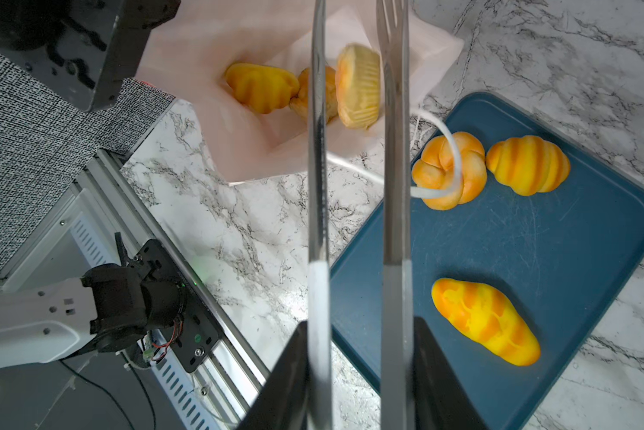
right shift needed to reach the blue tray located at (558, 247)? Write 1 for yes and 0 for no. 1
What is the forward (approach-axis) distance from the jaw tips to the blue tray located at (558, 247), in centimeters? 22.2 centimeters along the approach axis.
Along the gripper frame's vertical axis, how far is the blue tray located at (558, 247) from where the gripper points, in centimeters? Shift 14.7 centimeters down.
